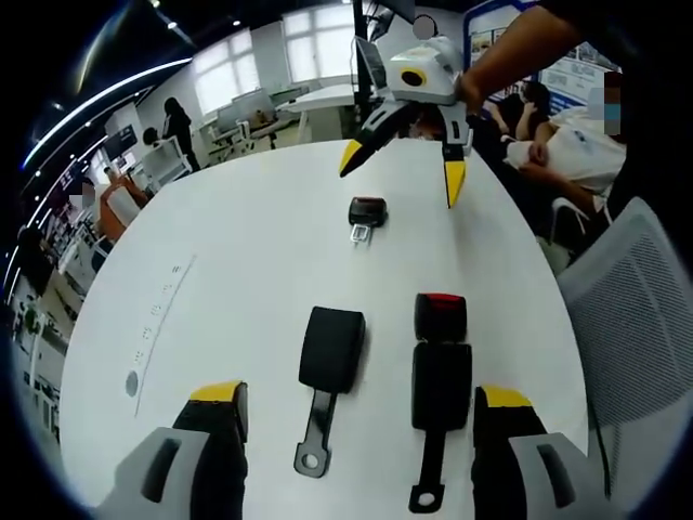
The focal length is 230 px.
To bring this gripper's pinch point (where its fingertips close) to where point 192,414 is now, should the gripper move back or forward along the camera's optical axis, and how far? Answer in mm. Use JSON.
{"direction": "back", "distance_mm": 54}

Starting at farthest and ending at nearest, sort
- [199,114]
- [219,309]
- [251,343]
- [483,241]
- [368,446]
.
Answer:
1. [199,114]
2. [483,241]
3. [219,309]
4. [251,343]
5. [368,446]

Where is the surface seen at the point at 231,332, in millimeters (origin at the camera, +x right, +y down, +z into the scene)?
(-145, 60, 234)

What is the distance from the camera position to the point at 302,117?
1.642m

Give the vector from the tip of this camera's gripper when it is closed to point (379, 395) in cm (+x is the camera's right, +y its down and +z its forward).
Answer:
(1.7, 4.5, 7.2)

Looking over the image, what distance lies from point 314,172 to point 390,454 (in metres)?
0.496

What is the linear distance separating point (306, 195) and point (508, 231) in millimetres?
352

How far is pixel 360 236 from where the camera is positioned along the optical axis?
0.310 m

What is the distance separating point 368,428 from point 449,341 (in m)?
0.108

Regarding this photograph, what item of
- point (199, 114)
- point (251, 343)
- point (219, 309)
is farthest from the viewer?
point (199, 114)

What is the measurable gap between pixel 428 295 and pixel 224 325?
0.759 feet

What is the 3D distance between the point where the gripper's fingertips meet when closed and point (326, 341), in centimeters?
8.6

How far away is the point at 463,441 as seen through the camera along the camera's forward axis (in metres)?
0.151

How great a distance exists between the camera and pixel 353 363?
0.194 metres

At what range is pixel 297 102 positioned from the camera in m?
1.492

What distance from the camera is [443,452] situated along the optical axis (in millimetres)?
147

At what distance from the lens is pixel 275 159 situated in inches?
21.07

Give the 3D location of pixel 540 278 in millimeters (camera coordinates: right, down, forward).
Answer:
(257, -2, 247)

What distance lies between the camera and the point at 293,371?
206mm

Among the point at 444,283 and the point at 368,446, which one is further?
the point at 444,283

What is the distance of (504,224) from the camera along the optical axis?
0.316 m

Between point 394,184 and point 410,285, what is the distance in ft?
0.753

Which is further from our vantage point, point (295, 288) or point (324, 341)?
point (295, 288)

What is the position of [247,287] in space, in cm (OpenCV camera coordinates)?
(-14.0, 1.0, 27.2)

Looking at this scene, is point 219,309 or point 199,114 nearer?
point 219,309

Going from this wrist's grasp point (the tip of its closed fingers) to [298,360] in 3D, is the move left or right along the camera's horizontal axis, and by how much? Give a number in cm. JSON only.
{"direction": "left", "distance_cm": 6.1}

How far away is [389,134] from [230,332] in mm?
306
